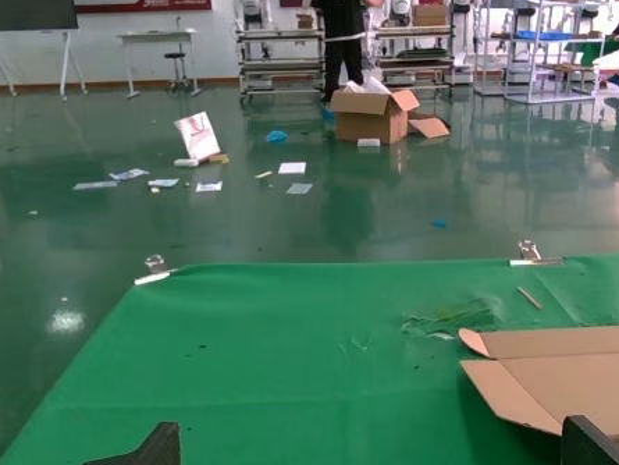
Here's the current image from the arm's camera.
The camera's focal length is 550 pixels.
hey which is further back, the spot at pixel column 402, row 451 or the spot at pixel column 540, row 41 It would be the spot at pixel column 540, row 41.
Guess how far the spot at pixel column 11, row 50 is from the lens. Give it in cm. The depth is 577cm.
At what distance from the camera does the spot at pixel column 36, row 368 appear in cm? About 173cm.
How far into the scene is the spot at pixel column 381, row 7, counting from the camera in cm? Roughly 470cm.
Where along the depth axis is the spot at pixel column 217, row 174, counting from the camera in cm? I'd estimate 366cm.
